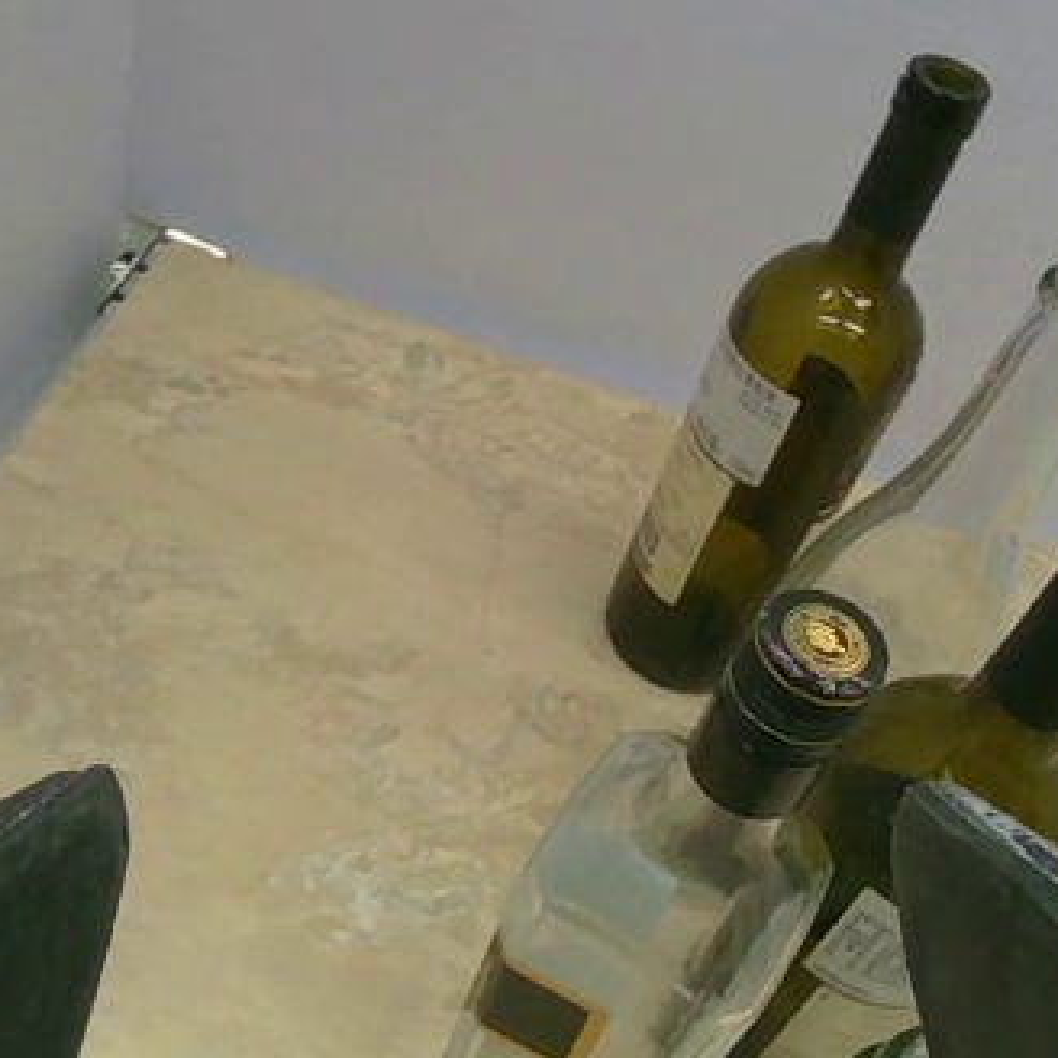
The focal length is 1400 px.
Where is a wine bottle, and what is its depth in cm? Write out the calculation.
Pixel: (811, 372)
Opposite edges: (724, 330), (892, 413)
Apparent size = √((892 - 724)² + (413 - 330)²) = 187 px
Actual size ≈ 7.1 cm
Depth = focal length · actual size / apparent size = 1400 · 7.1 / 187 = 53.2 cm
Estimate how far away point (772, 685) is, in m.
0.28
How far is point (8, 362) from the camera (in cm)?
68.2
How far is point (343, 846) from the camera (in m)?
0.54
